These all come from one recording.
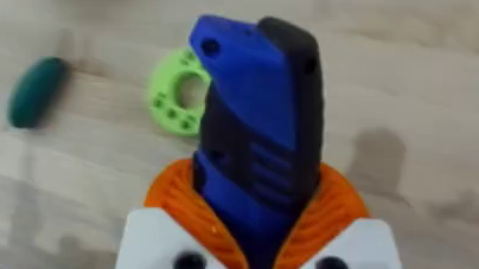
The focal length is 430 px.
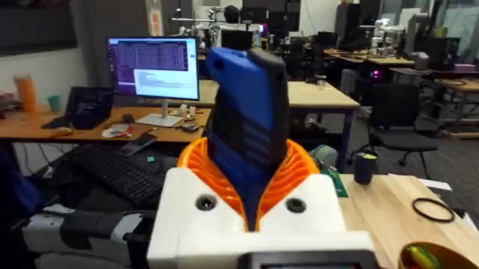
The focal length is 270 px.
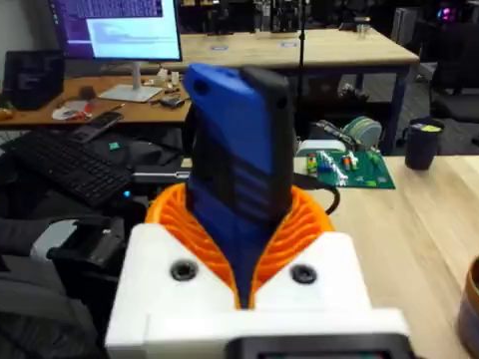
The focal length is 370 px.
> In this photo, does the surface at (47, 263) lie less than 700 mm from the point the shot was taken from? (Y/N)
Y
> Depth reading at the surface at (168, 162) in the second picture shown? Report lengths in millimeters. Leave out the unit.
1002
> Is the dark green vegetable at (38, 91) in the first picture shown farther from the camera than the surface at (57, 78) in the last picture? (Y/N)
N
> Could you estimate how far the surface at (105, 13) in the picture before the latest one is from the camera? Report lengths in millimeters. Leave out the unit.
2931
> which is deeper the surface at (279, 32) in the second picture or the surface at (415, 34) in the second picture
surface at (279, 32) in the second picture
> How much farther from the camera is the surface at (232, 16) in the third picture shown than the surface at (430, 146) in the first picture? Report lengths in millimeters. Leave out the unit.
2503
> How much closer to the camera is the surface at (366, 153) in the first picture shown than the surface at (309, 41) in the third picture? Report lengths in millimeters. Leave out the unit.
2056
